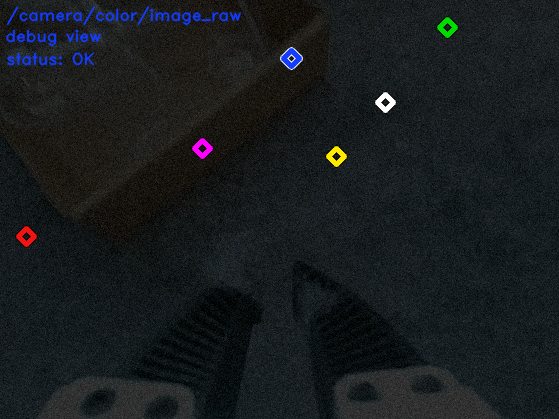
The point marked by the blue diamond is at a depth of 189 millimetres.
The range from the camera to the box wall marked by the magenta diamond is 186 millimetres.
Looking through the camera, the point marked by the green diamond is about 227 millimetres away.
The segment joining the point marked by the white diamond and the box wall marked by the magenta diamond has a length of 102 millimetres.
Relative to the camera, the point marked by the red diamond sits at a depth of 213 millimetres.
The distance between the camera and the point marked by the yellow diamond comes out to 205 millimetres.
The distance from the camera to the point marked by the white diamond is 213 millimetres.
